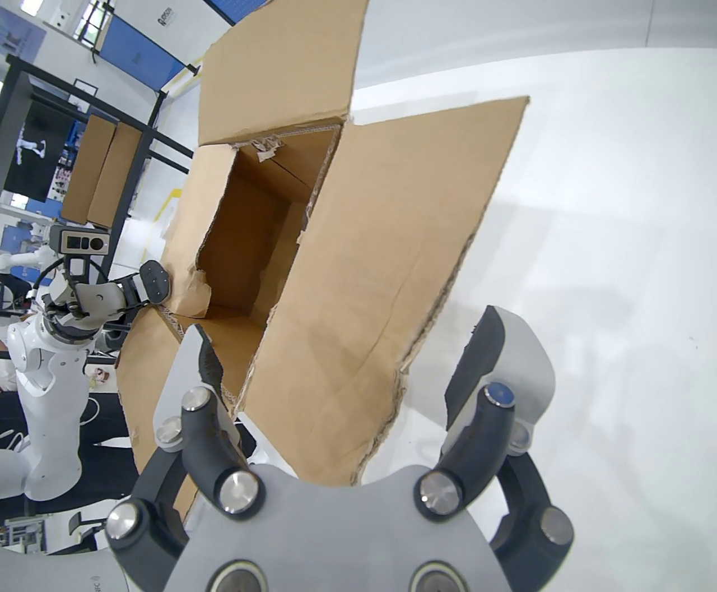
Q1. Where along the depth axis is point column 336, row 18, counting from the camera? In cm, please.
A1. It's roughly 18.5 centimetres from the lens.

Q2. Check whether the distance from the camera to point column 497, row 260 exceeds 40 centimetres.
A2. No

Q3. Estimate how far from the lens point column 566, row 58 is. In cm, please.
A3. 25.5 centimetres or so.

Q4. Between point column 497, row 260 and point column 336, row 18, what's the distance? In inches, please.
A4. Looks like 9.6 inches.

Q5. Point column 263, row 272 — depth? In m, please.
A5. Close to 0.503 metres.

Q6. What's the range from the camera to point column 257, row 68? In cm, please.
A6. 25.8 centimetres, roughly.

